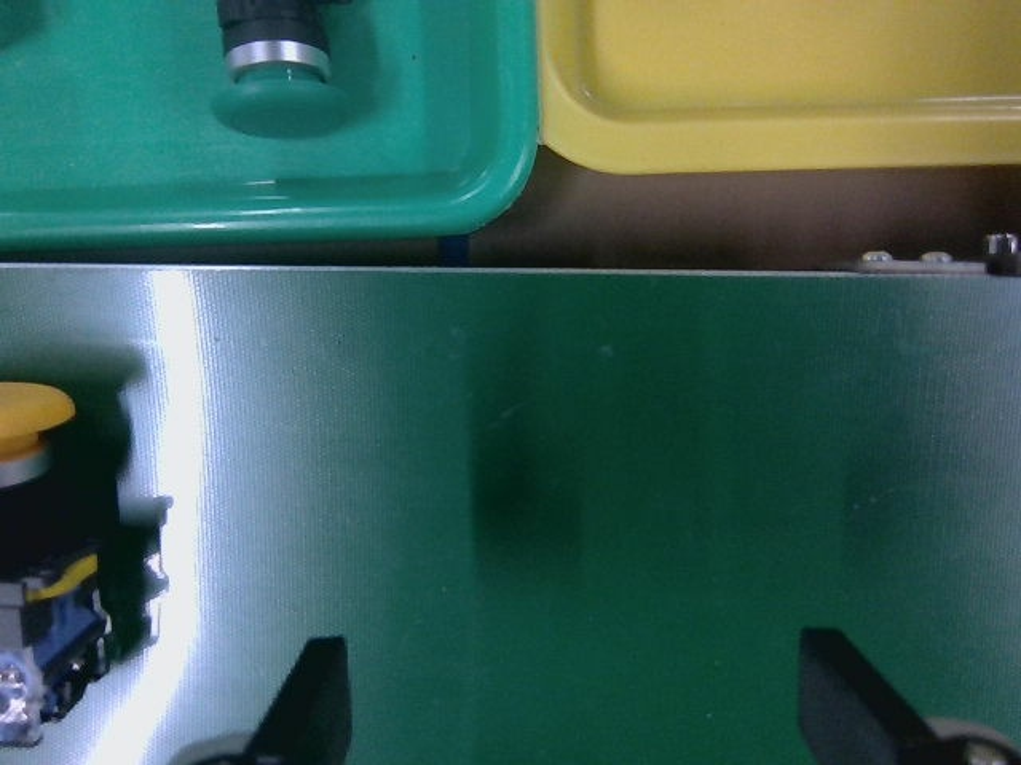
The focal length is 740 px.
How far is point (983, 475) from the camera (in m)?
0.18
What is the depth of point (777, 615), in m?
0.19
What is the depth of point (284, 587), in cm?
19.0
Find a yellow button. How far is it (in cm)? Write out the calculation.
Position in the image: (34, 407)
Edge pixels: (37, 384), (37, 448)
Apparent span = 448 - 384 = 64 px
Real span ≈ 1.6 cm
Distance from the camera = focal length * real span / apparent span = 740 * 1.6 / 64 = 18.5 cm
